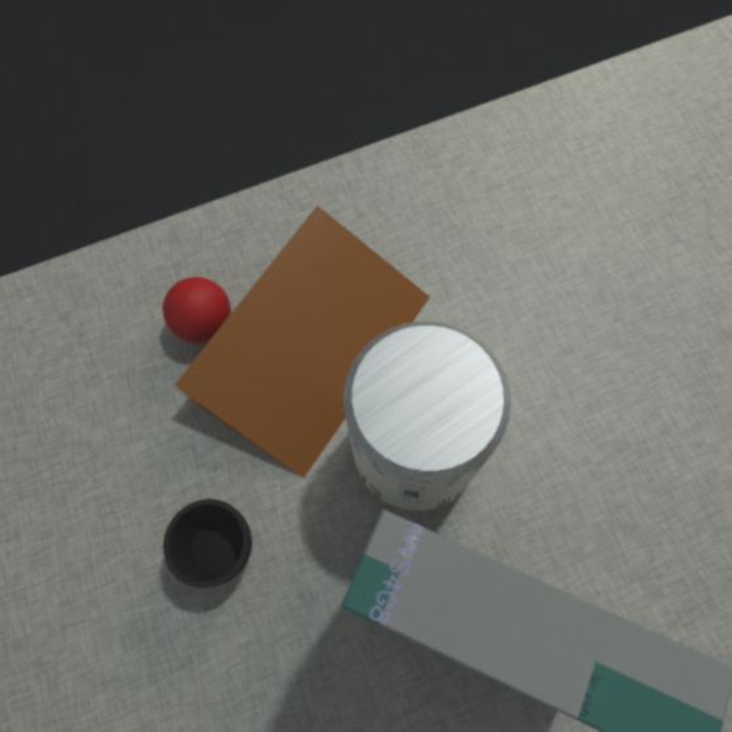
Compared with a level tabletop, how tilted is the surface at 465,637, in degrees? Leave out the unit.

0

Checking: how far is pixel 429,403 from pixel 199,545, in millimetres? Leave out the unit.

172

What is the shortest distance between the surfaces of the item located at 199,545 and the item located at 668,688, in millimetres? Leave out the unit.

62

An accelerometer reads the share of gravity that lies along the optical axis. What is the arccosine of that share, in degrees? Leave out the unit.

19

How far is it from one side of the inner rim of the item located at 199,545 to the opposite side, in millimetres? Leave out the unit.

39

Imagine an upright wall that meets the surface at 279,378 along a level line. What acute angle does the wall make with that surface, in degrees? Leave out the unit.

68

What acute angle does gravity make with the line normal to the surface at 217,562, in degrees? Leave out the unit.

0

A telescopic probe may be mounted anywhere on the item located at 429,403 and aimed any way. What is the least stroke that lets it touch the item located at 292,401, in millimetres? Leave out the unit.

9

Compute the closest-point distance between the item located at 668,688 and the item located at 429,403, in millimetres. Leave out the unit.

22

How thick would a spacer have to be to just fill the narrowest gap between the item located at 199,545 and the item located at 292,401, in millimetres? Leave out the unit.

38

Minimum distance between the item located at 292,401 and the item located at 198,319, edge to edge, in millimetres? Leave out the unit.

5

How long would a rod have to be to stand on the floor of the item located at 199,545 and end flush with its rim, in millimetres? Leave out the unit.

29

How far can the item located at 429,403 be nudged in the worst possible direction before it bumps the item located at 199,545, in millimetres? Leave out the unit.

66

